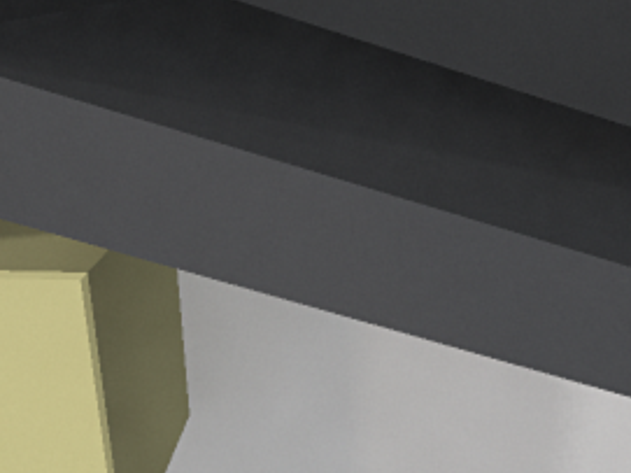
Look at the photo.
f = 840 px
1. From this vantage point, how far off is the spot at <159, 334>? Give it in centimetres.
9.8 cm
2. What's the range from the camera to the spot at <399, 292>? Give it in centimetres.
3.8 cm
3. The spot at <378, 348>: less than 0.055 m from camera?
nope
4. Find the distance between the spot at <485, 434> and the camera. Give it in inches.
4.4 in
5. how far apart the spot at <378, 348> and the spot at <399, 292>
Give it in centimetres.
7.2 cm
